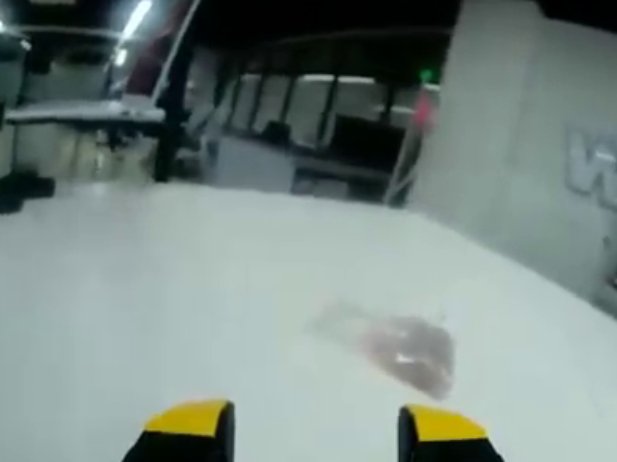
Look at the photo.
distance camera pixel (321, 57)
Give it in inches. around 154.7 inches
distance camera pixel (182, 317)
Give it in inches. around 9.3 inches
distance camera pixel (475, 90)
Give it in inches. around 89.3 inches
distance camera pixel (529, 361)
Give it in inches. around 11.7 inches
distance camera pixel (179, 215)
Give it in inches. around 17.8 inches
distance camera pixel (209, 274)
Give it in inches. around 12.4 inches
